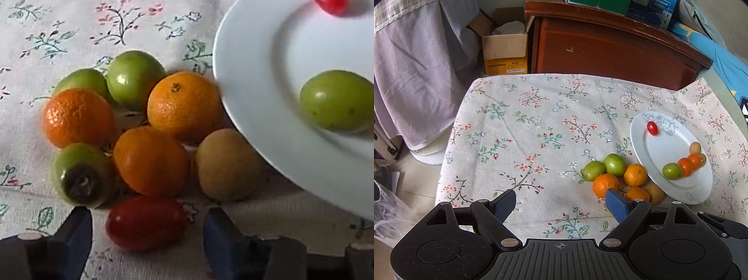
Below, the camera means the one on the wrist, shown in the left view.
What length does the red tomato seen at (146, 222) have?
32 mm
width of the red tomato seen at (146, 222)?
22 mm
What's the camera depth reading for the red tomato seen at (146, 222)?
162 mm
